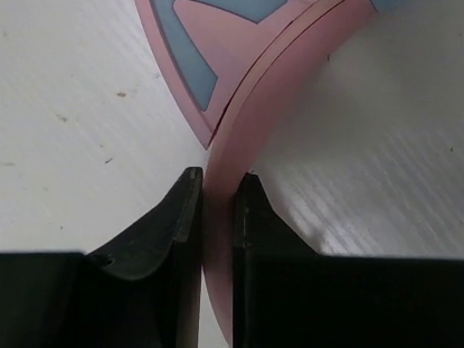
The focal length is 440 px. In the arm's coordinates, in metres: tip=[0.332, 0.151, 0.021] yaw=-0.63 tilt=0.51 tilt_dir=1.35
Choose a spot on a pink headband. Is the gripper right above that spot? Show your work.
Pink headband: at (240, 31)
Going straight down, the gripper lands at: (227, 168)
Offset right in the picture ≈ 0.011 m
Offset up in the picture ≈ 0.055 m
Picture right, in the arm's axes = (cos(yaw), sin(yaw)) = (cos(-0.63), sin(-0.63)) = (0.808, -0.589)
Picture up, in the arm's axes = (-sin(yaw), cos(yaw)) = (0.589, 0.808)
Move = offset right * picture right + offset up * picture up = 0.011 * (0.808, -0.589) + 0.055 * (0.589, 0.808) = (0.041, 0.038) m
New position = tip + move = (0.332, 0.151) + (0.041, 0.038) = (0.373, 0.189) m
Distance to move = sqrt(0.041^2 + 0.038^2) = 0.056 m
Lined up (within 0.02 m)? 0.056 >= 0.02, so no
